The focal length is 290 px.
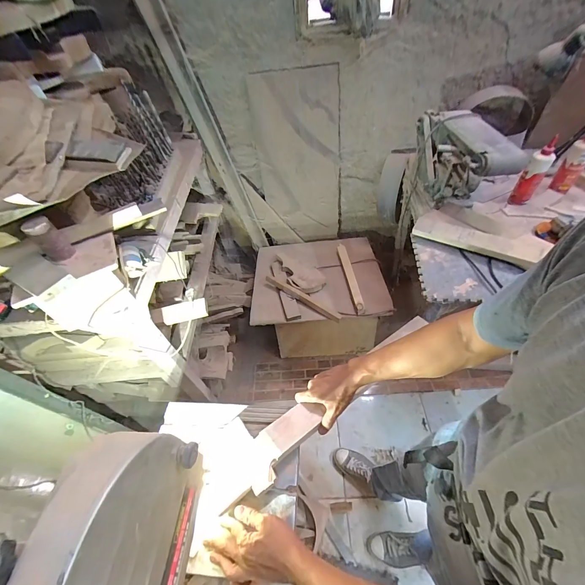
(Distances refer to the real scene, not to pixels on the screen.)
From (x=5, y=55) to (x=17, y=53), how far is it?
0.033 m

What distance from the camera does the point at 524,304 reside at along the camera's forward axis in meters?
0.330

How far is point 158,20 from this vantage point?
3.225 ft

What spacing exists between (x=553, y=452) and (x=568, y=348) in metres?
0.079

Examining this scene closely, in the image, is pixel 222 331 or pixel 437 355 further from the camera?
pixel 222 331

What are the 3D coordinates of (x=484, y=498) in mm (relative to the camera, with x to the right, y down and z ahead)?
(199, 213, 299)

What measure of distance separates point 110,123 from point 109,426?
1021 millimetres

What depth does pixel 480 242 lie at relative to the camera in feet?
2.878

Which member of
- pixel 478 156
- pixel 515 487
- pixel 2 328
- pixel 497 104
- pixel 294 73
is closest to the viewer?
pixel 515 487

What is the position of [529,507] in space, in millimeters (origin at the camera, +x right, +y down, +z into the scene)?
(182, 165, 222)

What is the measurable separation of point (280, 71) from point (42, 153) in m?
0.884

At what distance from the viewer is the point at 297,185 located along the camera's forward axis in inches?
58.69

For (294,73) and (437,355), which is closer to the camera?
(437,355)

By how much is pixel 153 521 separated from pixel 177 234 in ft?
3.755

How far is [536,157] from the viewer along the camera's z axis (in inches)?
37.56

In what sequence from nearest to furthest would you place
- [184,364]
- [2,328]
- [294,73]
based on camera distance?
[2,328]
[184,364]
[294,73]

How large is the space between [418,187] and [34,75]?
126.2 centimetres

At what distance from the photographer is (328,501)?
1123 mm

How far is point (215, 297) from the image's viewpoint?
4.612 ft

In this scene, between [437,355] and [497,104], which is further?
[497,104]

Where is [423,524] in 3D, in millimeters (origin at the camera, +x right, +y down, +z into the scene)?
(471, 834, 1044)

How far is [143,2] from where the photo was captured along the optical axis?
3.103 ft

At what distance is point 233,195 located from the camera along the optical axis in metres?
1.468
